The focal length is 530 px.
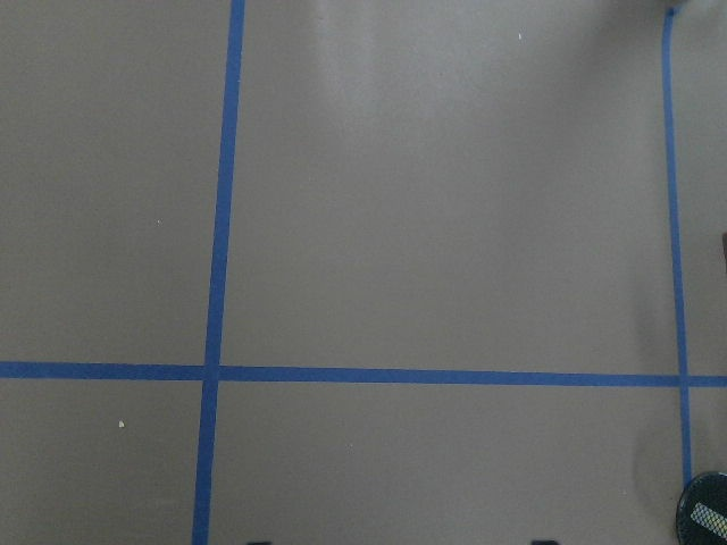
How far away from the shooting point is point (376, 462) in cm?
38.1

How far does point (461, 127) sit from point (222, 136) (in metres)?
0.192

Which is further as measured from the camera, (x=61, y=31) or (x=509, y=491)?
(x=509, y=491)

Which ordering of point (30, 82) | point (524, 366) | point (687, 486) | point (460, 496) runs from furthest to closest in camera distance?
point (687, 486)
point (524, 366)
point (460, 496)
point (30, 82)

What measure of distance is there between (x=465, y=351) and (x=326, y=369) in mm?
111

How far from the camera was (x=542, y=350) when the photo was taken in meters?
0.429

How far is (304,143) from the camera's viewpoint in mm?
394

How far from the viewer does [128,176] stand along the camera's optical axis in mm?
356

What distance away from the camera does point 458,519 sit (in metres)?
0.393

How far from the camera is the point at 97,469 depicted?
13.00 inches

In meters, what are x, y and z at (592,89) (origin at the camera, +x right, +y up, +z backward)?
(0.207, 0.168, -0.476)

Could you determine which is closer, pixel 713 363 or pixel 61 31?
pixel 61 31

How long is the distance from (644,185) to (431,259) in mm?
225

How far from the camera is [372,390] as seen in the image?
0.386m

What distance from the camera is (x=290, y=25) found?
0.401 m

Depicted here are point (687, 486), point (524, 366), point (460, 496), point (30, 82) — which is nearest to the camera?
point (30, 82)

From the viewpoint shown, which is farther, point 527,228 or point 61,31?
point 527,228

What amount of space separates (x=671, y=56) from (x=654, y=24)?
3.5 centimetres

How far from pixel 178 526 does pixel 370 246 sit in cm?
23.0

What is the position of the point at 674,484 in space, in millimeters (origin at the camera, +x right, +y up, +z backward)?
(267, -180, -451)

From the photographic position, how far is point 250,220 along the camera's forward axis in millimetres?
375

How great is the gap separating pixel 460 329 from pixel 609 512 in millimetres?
197

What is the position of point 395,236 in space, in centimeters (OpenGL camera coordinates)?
(2.5, 2.9, -40.5)
